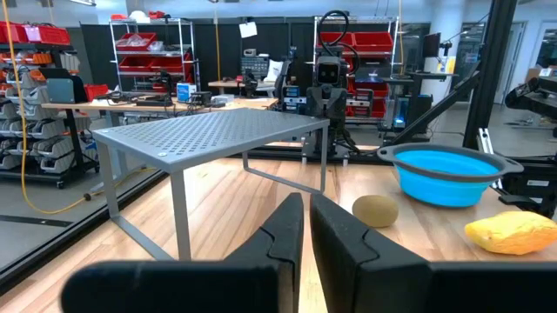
[INFO] forward reach from the fingertips to the grey perforated stand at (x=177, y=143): 9.8 inches.
[INFO] forward reach from the fingertips to the blue bowl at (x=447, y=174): 12.9 inches.
[INFO] the grey perforated stand horizontal offset from tool tip: 5.7 inches to the left.
[INFO] hand lateral shift for the blue bowl: 10.4 inches to the right.
